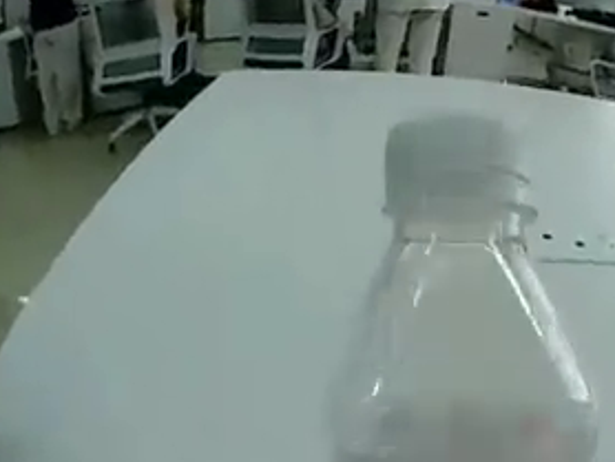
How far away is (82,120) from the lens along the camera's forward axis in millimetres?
3048

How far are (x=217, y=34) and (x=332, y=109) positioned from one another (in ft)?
15.100

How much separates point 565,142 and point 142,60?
7.579 ft

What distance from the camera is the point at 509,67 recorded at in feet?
9.905

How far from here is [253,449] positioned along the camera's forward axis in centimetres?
24.5

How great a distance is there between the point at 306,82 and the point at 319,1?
5.762 feet

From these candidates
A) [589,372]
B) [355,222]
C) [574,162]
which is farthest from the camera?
[574,162]

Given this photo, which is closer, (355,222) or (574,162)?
(355,222)

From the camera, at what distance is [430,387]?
0.244 feet

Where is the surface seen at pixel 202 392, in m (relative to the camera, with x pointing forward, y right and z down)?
(0.282, -0.072, 0.098)

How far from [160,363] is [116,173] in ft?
7.545

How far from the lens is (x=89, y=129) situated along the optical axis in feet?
9.864

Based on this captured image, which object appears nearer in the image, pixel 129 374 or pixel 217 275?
pixel 129 374

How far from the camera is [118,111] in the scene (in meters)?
2.913

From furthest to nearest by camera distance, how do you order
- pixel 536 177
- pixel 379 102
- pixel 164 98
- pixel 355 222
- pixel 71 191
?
1. pixel 164 98
2. pixel 71 191
3. pixel 379 102
4. pixel 536 177
5. pixel 355 222

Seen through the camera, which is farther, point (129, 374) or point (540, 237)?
point (540, 237)

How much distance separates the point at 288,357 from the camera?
0.302 meters

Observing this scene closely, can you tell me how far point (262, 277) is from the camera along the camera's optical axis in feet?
1.226

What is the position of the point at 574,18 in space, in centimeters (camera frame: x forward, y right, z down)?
(273.9, 177.1, -162.1)

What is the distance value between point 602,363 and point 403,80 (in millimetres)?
688

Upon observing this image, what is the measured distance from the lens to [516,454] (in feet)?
0.212

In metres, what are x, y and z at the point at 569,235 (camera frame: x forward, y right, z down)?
(0.401, 0.251, 0.000)

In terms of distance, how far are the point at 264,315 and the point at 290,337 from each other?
3.1 centimetres
